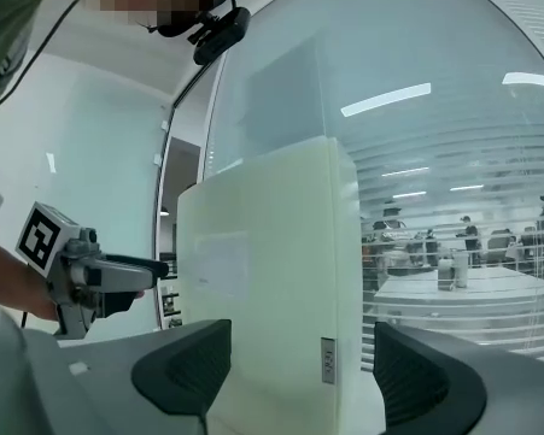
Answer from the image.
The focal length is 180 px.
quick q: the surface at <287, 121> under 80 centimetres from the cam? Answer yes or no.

yes

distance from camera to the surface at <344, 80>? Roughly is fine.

37 centimetres

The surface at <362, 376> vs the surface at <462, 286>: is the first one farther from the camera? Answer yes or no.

yes

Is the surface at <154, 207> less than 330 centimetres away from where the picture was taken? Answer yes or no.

yes

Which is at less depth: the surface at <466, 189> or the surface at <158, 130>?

the surface at <466, 189>

